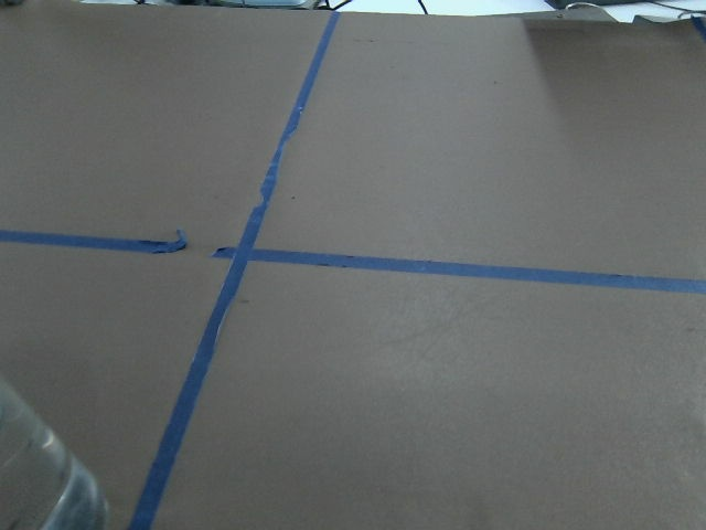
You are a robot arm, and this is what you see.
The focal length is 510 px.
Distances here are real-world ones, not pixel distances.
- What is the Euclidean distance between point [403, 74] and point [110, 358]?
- 36.3 centimetres
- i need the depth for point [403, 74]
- 48.9 centimetres
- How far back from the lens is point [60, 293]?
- 30.2 centimetres
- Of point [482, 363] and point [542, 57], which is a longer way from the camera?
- Point [542, 57]
